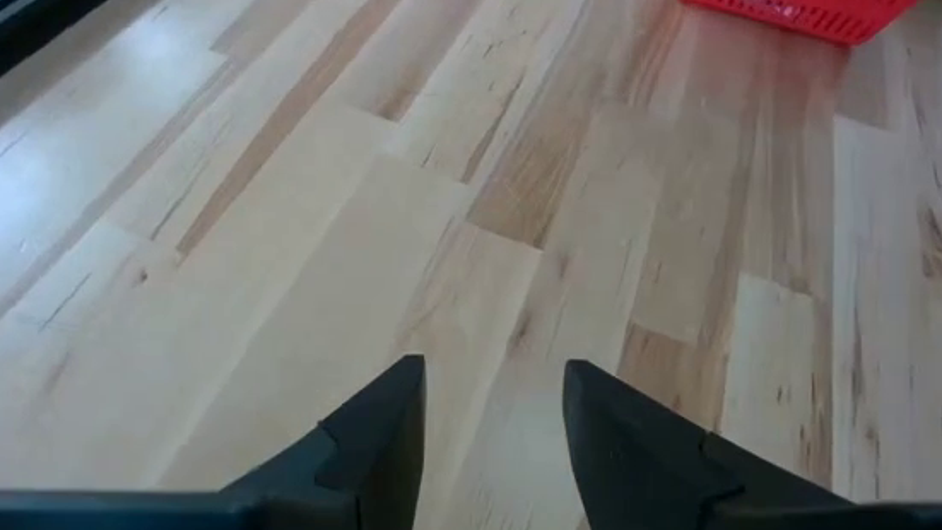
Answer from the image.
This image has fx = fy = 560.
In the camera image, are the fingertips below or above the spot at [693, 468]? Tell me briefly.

The fingertips appear above the spot at [693, 468] in the camera image.

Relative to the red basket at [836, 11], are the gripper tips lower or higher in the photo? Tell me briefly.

In the photo, the gripper tips appear lower than the red basket at [836, 11].

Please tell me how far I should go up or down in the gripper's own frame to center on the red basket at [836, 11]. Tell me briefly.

Moving 0.105 m up aligns it.

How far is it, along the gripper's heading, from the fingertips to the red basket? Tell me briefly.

About 0.295 m.

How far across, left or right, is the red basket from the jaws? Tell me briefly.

Roughly 0.233 m right.

